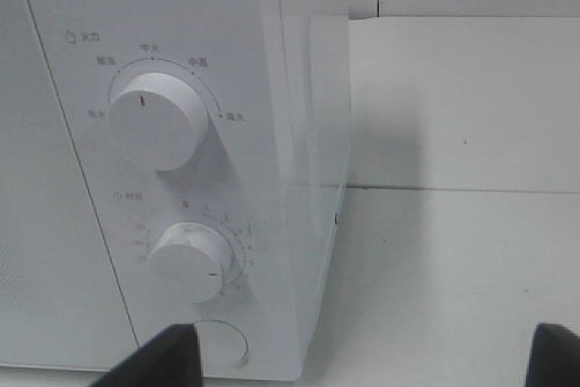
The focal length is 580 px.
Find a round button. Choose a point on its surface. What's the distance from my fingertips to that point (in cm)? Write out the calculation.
Where the fingertips would meet: at (361, 365), depth ≈ 12.0 cm
Round button: at (158, 117), depth ≈ 23.2 cm
Forward = object depth - fingertip depth = 23.2 - 12.0 = 11.2 cm
Right of the fingertips ≈ -8.1 cm
Down from the fingertips ≈ -7.1 cm
Straight-line distance = sqrt(forward^2 + right^2 + down^2) = sqrt(11.2^2 + (-8.1)^2 + (-7.1)^2) = 15.5 cm
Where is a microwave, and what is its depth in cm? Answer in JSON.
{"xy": [171, 94], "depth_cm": 23.0}
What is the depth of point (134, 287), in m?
0.307
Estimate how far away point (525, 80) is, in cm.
79.1
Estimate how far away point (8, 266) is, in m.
0.309
